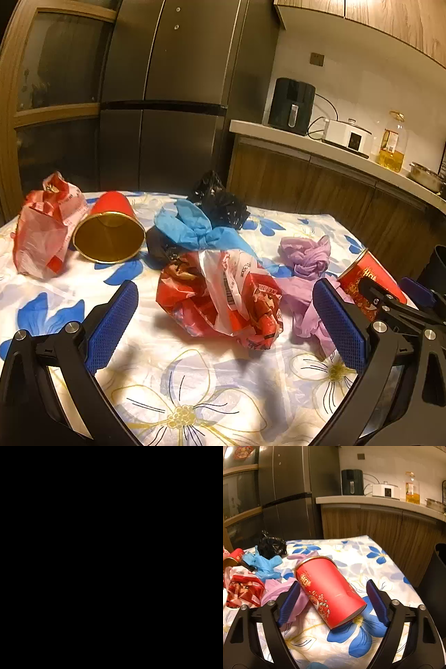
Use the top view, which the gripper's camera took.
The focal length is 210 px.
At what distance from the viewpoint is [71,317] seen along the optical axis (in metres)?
0.134

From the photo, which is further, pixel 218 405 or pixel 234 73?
pixel 234 73

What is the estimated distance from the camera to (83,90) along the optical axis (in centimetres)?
79.9

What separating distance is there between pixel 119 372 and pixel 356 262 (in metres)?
0.229

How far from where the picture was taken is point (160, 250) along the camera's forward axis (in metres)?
0.221

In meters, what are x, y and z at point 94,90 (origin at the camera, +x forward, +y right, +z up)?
(0.865, -0.733, 0.756)

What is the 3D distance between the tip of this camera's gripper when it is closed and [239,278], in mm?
16

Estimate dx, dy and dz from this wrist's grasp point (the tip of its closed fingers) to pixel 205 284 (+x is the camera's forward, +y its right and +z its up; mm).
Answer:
(10, -13, -6)

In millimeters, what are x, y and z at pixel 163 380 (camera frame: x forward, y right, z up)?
(117, -43, -113)

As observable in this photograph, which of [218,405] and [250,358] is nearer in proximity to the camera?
[218,405]

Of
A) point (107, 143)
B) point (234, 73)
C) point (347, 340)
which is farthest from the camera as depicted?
point (107, 143)

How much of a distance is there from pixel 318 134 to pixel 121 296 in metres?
1.271

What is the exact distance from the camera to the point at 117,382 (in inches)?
4.03

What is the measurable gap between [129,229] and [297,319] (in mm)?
198

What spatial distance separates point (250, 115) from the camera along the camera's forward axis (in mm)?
994

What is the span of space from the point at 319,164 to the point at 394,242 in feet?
1.630

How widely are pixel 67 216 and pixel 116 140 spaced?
2.884 feet

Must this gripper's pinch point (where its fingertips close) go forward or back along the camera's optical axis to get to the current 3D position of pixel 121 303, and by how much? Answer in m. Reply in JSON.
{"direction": "back", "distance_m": 0.041}

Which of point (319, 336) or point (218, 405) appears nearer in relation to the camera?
point (218, 405)

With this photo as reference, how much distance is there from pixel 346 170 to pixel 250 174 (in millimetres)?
394

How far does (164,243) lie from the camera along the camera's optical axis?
0.749ft

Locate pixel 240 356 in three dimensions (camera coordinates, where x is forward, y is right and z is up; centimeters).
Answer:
(14.7, 1.4, -10.9)

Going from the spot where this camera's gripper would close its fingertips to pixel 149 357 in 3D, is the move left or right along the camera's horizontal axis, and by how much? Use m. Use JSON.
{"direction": "left", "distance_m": 0.057}

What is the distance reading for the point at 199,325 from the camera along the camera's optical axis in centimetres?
13.8

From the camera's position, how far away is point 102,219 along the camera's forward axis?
206mm

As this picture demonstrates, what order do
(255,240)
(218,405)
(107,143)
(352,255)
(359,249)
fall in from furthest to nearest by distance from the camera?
(107,143) → (359,249) → (352,255) → (255,240) → (218,405)

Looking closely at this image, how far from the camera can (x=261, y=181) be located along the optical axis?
0.857 meters
